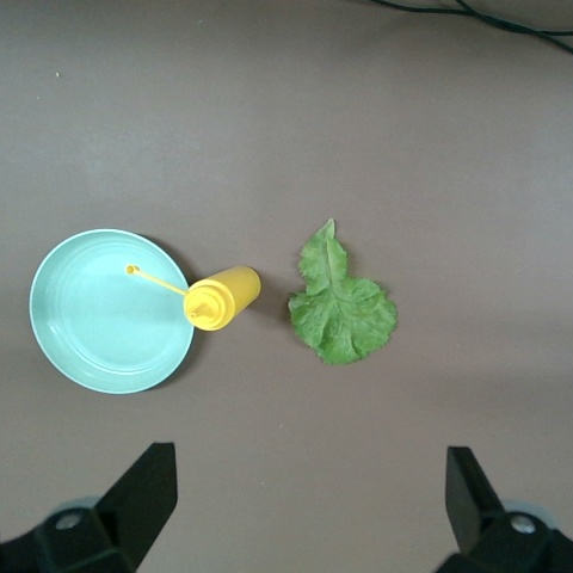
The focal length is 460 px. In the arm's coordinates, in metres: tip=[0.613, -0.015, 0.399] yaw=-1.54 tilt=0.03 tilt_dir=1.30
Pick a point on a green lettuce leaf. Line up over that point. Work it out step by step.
Green lettuce leaf: at (344, 315)
Spot straight below the gripper: (342, 303)
Error right in the image ≈ 0.002 m
Error up in the image ≈ -0.014 m
Image right, in the arm's axes = (cos(yaw), sin(yaw)) = (cos(-1.54), sin(-1.54)) = (0.031, -1.000)
Image up, in the arm's axes = (-sin(yaw), cos(yaw)) = (1.000, 0.031)
Move = error right · image right + error up · image up = 0.002 · (0.031, -1.000) + (-0.014) · (1.000, 0.031) = (-0.014, -0.002) m
Goal = tip + move = (0.613, -0.015) + (-0.014, -0.002) = (0.599, -0.017) m
Length of the move = √((-0.014)² + (-0.002)²) = 0.014 m
Lined up before moving (within 0.02 m)? 0.014 < 0.02, so yes
